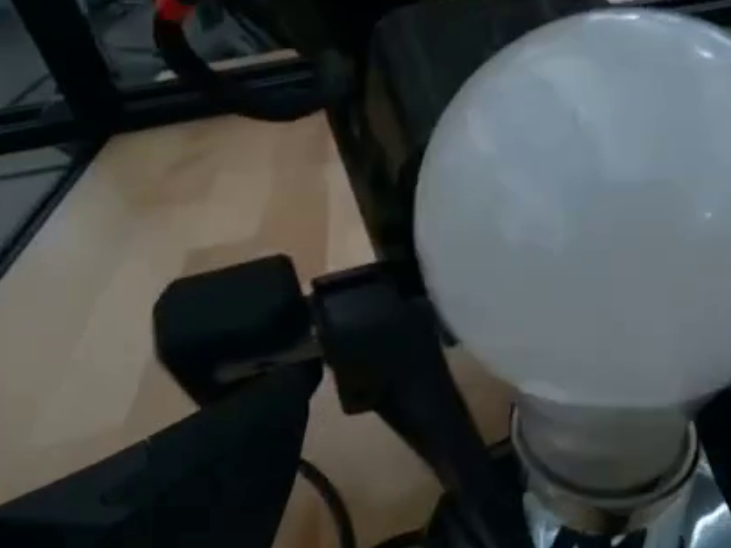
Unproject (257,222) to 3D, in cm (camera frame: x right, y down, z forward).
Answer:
(-6.7, -3.2, 38.3)

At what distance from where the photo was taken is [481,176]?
76 millimetres

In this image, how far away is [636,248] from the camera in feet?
0.219

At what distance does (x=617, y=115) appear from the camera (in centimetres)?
6.8

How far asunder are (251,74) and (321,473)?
0.443 m

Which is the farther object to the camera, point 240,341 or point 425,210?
point 240,341

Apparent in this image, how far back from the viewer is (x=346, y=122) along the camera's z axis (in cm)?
21.4

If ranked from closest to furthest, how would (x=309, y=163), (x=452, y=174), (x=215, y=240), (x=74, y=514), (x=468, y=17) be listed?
(x=74, y=514)
(x=452, y=174)
(x=468, y=17)
(x=215, y=240)
(x=309, y=163)

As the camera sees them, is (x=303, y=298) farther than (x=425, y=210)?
Yes

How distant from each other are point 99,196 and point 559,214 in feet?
1.481

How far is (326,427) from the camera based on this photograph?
0.236 meters

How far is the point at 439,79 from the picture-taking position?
13.2 cm

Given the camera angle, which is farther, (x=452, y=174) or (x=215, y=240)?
(x=215, y=240)

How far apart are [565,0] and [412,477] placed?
0.527 feet

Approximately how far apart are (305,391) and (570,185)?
0.062 metres

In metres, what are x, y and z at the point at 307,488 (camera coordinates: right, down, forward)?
(-0.021, 0.078, 0.215)

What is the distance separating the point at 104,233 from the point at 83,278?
2.04 inches

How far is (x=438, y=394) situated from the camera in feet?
0.540

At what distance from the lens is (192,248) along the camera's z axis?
1.227 ft

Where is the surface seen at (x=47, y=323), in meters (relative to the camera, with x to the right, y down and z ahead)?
(-0.170, 0.027, 0.338)

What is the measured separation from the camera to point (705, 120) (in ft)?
0.213

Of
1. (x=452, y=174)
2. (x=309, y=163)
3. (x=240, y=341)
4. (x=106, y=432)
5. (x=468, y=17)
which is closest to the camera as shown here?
(x=452, y=174)

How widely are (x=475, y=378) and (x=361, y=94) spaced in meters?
0.121
